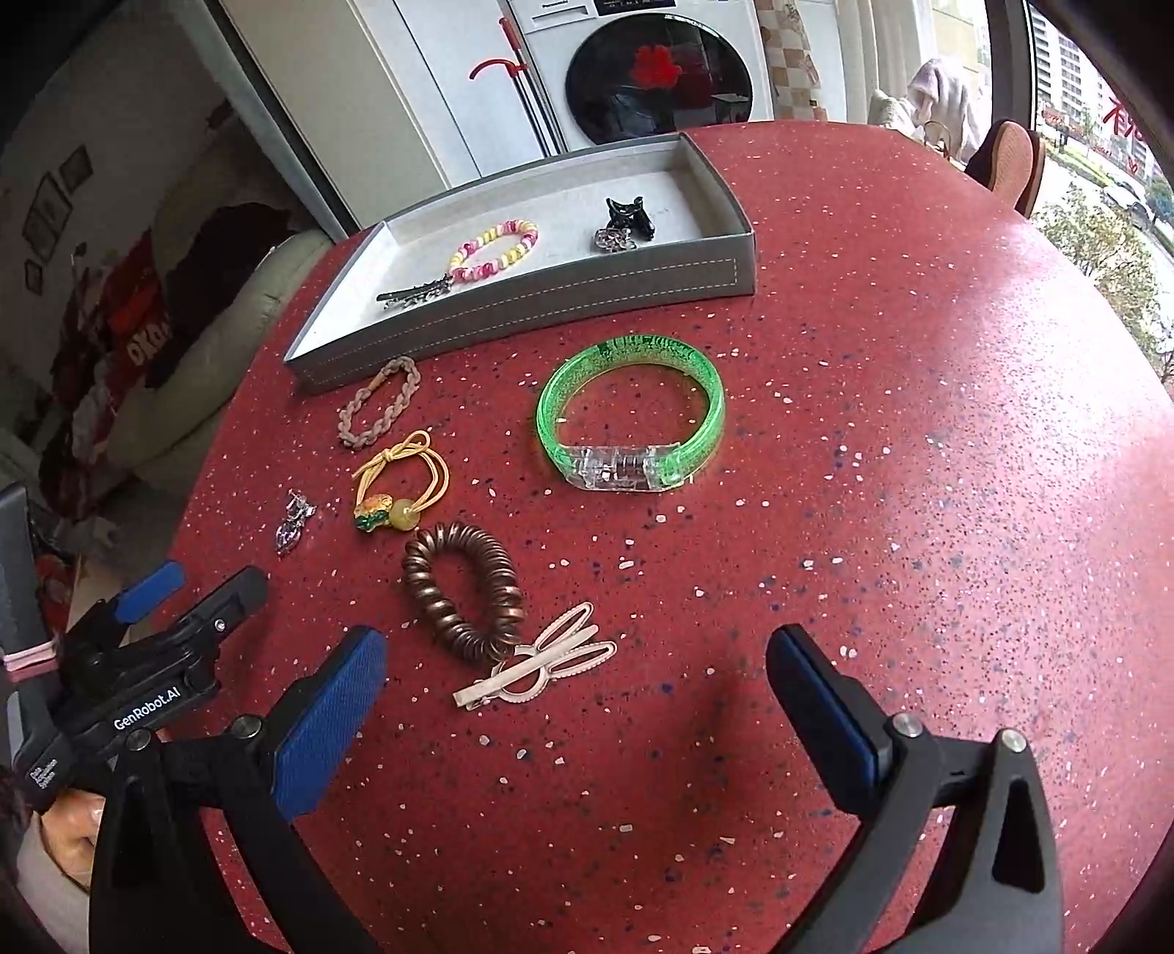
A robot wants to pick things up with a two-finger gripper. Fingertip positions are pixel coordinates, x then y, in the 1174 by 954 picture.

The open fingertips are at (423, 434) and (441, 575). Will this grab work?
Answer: No

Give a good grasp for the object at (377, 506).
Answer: [[365, 558], [439, 422]]

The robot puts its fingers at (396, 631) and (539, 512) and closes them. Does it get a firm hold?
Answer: Yes

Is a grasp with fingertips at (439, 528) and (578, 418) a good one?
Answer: No

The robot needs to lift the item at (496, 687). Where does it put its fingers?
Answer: [[415, 640], [550, 559]]

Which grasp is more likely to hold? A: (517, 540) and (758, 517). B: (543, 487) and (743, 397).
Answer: B

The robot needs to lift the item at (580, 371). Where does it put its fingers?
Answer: [[528, 443], [737, 384]]

